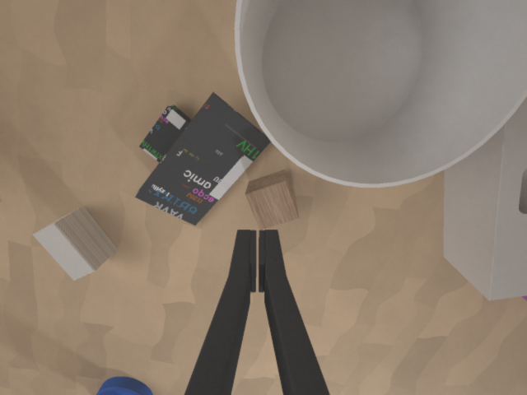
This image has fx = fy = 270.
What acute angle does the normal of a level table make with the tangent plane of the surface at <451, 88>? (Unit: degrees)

3

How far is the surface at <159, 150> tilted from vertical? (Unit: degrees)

90

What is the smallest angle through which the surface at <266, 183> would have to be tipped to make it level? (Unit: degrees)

89

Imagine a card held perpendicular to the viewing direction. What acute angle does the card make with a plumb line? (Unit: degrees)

69

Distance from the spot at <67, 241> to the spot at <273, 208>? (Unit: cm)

22.6

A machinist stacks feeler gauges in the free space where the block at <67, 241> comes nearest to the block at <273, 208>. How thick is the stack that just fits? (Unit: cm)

19.4

